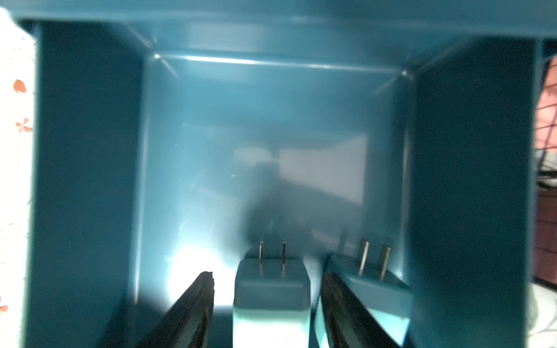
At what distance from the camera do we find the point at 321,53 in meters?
0.122

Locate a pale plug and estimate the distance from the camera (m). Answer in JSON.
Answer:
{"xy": [271, 283], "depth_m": 0.101}

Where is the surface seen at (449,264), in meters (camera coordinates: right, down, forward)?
(0.092, 0.045, 0.101)

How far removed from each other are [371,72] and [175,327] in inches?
6.26

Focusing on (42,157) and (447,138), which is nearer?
(42,157)

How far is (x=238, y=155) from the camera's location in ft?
0.418

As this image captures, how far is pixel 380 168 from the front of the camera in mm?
129

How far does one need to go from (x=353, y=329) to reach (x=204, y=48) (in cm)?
15.4

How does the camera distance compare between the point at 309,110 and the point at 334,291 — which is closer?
the point at 334,291

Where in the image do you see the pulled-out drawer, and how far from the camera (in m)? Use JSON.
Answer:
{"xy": [90, 151], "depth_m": 0.095}

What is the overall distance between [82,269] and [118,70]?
97 millimetres

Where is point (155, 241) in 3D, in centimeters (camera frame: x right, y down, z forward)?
(-7.5, 4.3, 12.7)

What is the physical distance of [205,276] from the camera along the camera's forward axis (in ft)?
0.283

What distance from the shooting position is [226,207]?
5.01 inches

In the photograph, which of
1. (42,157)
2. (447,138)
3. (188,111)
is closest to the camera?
(42,157)

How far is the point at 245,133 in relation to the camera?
127mm

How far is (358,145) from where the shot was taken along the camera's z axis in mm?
129

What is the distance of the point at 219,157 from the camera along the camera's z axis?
128 millimetres

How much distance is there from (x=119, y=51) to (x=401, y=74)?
170 millimetres
